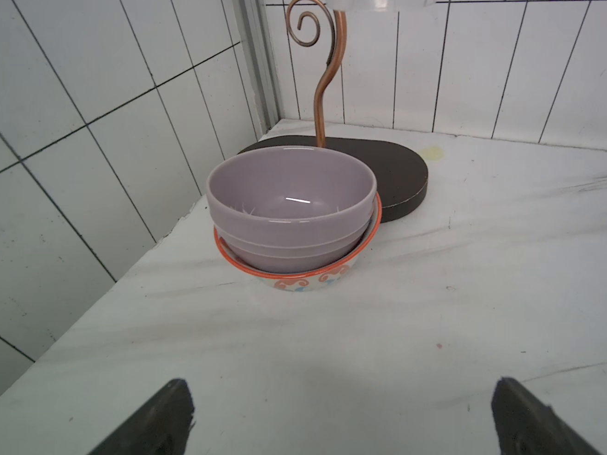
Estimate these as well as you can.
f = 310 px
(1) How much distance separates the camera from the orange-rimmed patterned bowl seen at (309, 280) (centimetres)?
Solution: 20
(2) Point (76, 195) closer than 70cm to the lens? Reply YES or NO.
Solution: YES.
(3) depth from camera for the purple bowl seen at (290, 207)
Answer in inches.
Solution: 10
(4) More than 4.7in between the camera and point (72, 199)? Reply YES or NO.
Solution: YES.
